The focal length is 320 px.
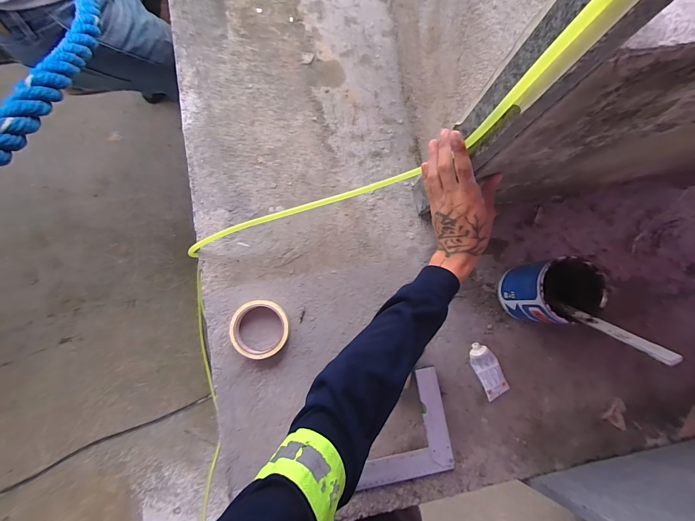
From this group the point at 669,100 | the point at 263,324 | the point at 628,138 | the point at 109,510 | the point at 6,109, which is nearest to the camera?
the point at 6,109

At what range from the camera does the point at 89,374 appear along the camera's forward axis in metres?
1.130

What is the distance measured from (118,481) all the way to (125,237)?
890 mm

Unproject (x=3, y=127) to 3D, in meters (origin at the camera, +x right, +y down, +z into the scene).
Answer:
(-0.224, -0.086, 0.207)

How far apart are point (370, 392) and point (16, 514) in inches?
67.16

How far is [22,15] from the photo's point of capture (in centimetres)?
53.3

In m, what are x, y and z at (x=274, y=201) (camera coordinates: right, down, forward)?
(-0.131, -0.106, 0.573)

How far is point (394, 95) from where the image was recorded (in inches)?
24.35

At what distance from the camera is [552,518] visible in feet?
3.984

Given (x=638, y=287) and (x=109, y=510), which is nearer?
(x=638, y=287)

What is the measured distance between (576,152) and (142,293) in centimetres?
135.1

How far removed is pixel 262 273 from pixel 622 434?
685 millimetres

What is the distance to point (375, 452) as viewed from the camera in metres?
0.532

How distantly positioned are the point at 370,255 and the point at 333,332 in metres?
0.149

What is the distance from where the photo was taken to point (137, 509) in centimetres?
114.5

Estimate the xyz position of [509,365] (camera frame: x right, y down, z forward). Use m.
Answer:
(0.289, 0.187, 0.569)

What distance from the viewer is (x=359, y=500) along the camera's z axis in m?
0.514

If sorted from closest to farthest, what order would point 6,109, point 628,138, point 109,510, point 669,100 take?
point 6,109 < point 669,100 < point 628,138 < point 109,510

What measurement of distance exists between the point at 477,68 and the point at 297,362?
48.9cm

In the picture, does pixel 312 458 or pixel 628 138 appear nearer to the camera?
pixel 312 458

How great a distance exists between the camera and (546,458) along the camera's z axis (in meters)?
0.549

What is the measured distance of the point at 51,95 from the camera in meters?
0.248

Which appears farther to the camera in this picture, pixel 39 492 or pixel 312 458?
pixel 39 492
